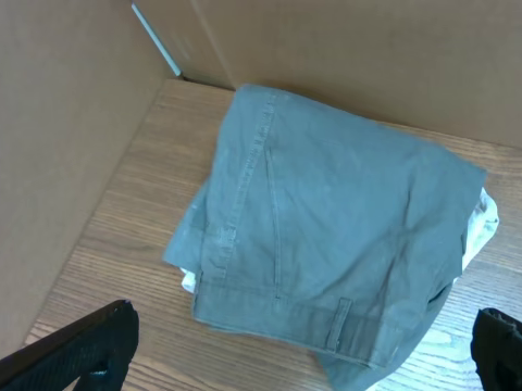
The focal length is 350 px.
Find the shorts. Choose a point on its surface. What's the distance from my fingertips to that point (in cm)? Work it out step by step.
Where the fingertips would meet: pixel (303, 321), depth: about 9.5 cm
Shorts: pixel (327, 229), depth: about 34.6 cm
Forward = object depth - fingertip depth = 34.6 - 9.5 = 25.1 cm
Right of the fingertips: about 2.1 cm
Down from the fingertips: about -0.1 cm
Total distance = sqrt(forward^2 + right^2 + down^2) = sqrt(25.1^2 + 2.1^2 + (-0.1)^2) = 25.2 cm
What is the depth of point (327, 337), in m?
0.322
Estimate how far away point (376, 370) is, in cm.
33.2
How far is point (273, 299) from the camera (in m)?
0.347
